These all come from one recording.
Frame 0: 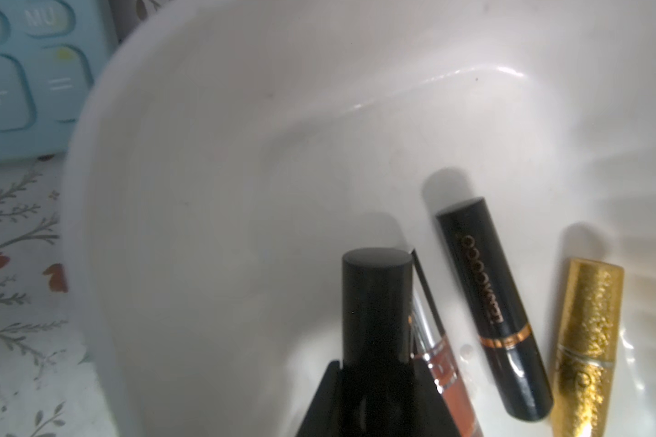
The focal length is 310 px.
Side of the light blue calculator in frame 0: left.
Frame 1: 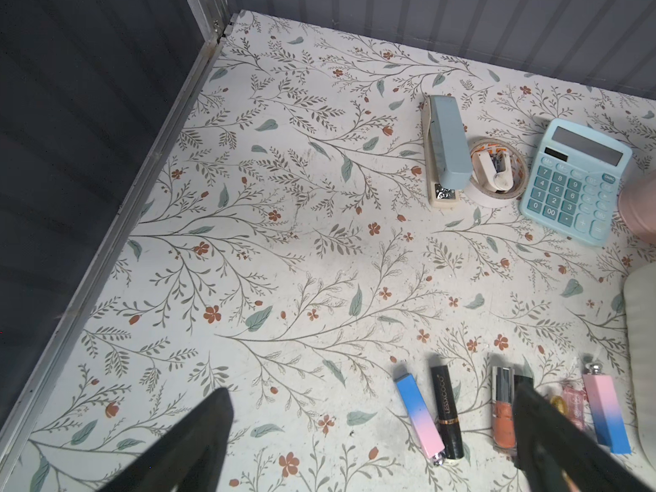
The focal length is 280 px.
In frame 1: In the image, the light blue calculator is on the right.
